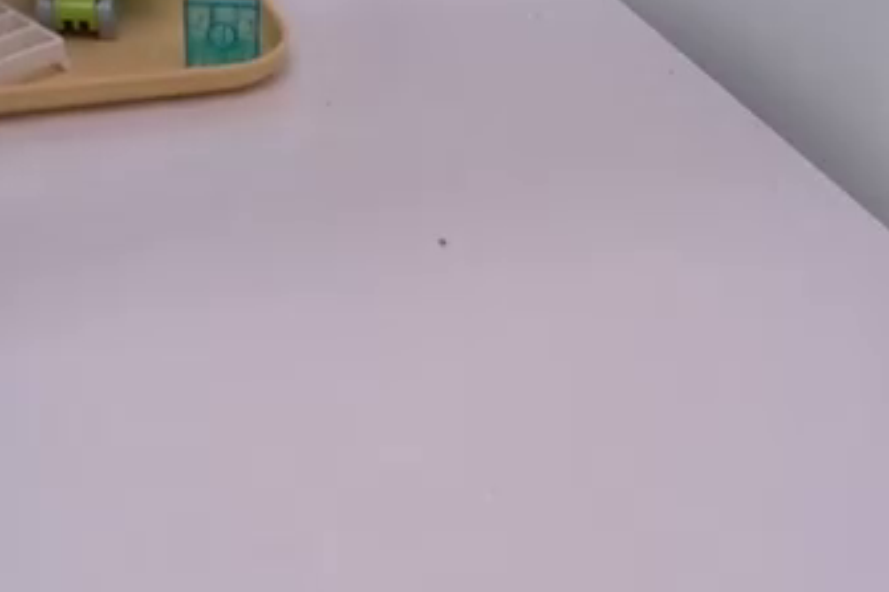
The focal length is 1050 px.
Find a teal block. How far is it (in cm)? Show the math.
Location: (224, 19)
Edge pixels: (184, 29), (258, 29)
Size in the image = 258 - 184 = 74 px
Physical size: about 3.3 cm
Distance from the camera = focal length * physical size / size in the image = 1050 * 3.3 / 74 = 46.8 cm
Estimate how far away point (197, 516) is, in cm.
28.5
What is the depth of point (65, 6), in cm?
44.9
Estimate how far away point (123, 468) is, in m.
0.29
